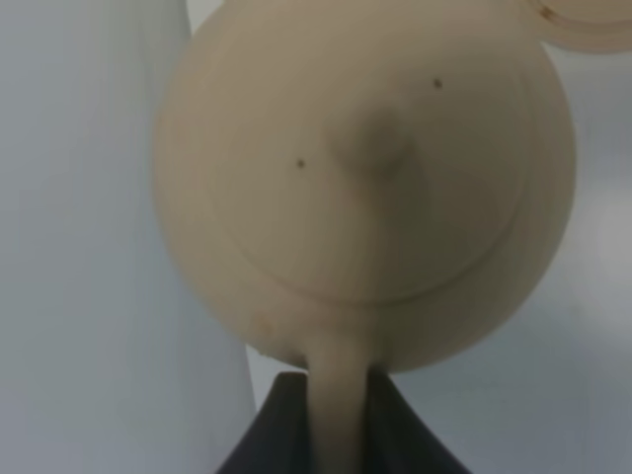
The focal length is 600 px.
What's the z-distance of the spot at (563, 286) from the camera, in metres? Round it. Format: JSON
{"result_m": 0.20}
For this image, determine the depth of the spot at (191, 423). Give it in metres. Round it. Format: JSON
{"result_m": 0.29}
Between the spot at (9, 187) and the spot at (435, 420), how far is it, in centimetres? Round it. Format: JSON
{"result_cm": 21}
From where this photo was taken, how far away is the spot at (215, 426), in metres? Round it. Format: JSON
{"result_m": 0.28}
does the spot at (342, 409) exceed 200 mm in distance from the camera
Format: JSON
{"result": false}
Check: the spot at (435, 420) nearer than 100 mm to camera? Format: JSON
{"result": false}
